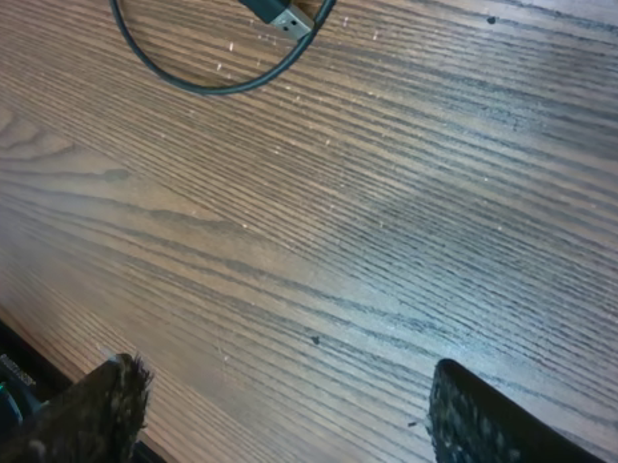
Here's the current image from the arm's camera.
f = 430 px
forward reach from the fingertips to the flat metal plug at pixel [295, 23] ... 11 cm
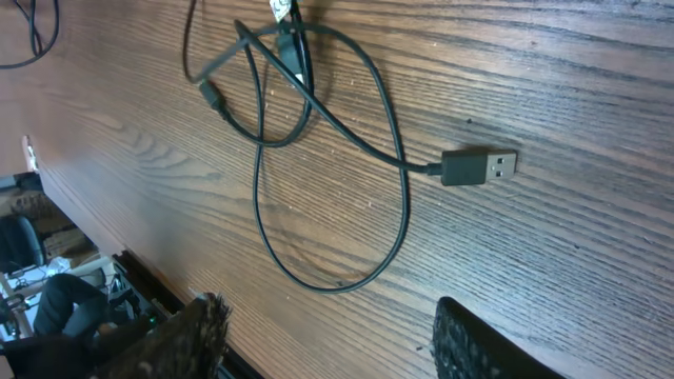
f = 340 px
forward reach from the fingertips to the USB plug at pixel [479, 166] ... 7 cm
